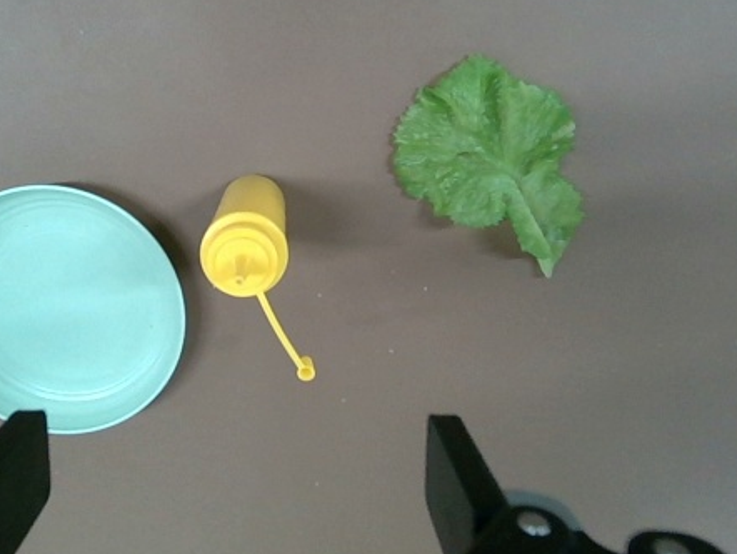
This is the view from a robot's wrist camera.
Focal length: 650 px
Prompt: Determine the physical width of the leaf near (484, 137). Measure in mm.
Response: 142 millimeters

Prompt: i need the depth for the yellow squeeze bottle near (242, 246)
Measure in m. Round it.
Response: 0.33 meters

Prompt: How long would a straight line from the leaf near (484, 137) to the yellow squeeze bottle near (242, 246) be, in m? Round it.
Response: 0.22 meters

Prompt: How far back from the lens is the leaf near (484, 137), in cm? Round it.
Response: 46 centimeters

